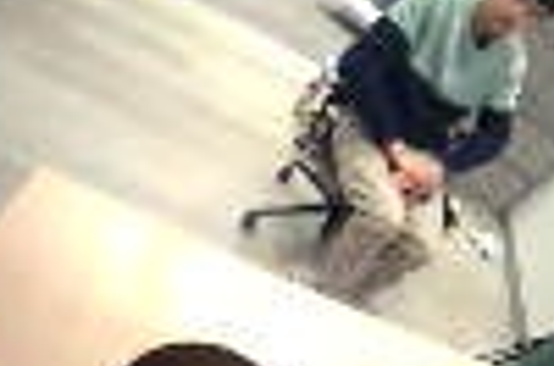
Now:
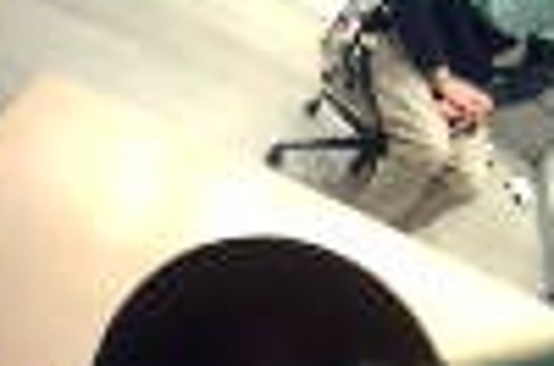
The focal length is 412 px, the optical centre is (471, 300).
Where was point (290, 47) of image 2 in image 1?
[265, 115]
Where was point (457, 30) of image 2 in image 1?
[410, 105]
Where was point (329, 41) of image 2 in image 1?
[300, 110]
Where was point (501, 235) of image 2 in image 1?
[467, 287]
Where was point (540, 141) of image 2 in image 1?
[504, 196]
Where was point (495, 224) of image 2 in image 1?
[463, 277]
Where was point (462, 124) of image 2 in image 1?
[416, 193]
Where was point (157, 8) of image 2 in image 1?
[141, 77]
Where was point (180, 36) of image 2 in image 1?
[161, 105]
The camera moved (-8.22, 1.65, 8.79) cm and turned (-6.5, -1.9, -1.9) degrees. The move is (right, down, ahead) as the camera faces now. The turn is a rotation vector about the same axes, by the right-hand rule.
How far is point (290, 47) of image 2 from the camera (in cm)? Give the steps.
Match in image 1: (265, 115)
Lens distortion: too large to triangulate
Estimated depth ≈ 152.5 cm
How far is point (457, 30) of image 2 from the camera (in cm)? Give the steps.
Match in image 1: (410, 105)
Lens distortion: too large to triangulate
Estimated depth ≈ 102.0 cm
